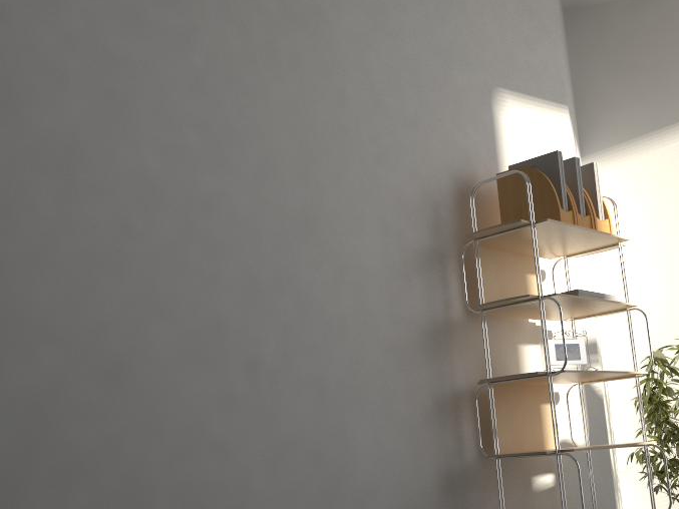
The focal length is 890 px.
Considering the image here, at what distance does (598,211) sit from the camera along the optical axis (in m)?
3.26

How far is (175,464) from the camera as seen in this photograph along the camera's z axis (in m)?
2.21

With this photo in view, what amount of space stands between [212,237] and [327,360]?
0.51 m

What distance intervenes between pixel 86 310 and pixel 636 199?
10.8 feet

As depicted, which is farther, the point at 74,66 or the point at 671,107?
the point at 671,107

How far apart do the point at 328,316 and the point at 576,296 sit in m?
0.85

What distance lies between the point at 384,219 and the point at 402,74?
0.58 metres

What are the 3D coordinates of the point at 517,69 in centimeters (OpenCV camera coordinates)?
(75, -78, 375)

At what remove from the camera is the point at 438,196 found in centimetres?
319

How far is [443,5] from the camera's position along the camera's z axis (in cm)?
346

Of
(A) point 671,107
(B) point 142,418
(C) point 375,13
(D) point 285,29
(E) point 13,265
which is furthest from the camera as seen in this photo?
(A) point 671,107

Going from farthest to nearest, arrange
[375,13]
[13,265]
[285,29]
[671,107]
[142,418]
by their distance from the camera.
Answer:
1. [671,107]
2. [375,13]
3. [285,29]
4. [142,418]
5. [13,265]

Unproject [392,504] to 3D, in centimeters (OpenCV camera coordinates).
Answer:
(16, 77, 270)

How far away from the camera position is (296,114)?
2.77 metres

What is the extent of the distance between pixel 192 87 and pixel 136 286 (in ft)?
1.99

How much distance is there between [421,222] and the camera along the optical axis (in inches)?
122

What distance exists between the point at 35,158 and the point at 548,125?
7.77 ft

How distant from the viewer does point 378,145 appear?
9.90 ft

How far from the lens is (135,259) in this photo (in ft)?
7.42

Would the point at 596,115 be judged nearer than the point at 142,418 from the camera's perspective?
No

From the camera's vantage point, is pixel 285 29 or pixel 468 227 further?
pixel 468 227

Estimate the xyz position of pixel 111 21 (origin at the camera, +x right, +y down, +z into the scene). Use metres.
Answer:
(-0.59, -0.60, 2.37)

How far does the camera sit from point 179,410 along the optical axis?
2252 mm
